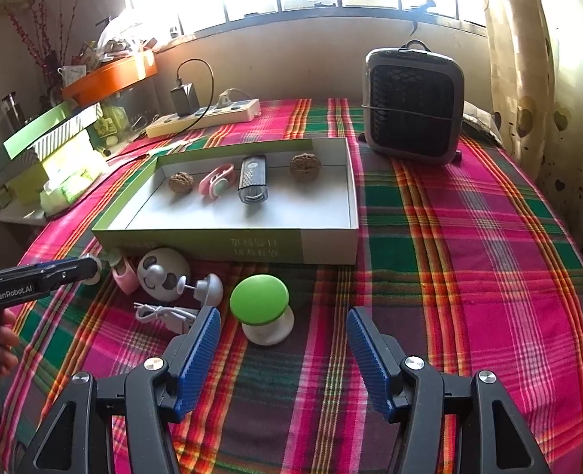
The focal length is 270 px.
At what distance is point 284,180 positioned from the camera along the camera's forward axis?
0.277 meters

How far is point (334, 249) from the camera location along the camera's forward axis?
0.581ft

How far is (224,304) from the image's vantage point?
0.578 ft

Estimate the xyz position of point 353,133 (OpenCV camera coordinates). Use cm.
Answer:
(9.3, -15.2, 36.3)

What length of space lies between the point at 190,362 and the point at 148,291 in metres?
0.125

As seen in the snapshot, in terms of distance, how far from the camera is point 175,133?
48.4cm

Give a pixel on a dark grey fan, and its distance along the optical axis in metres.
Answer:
[412,102], 0.233 metres

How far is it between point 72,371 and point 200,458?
13.0 centimetres

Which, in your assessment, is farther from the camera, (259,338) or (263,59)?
(263,59)

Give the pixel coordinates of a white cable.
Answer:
[163,313]

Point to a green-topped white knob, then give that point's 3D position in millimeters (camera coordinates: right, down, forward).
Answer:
(260,302), at (-16, 36, 140)

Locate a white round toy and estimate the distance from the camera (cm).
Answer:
(163, 274), 17.6 cm

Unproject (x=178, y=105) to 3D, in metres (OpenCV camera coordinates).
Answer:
(-0.232, -0.277, 0.466)

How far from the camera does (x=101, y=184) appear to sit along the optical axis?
1.198 ft

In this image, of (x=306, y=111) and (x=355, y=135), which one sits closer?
(x=355, y=135)

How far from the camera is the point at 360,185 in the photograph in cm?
26.0

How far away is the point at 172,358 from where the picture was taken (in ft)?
0.247

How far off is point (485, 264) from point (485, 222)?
57 millimetres

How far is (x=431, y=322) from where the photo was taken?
5.76 inches

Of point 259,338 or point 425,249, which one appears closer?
point 259,338

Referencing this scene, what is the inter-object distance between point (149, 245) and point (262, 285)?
116 mm
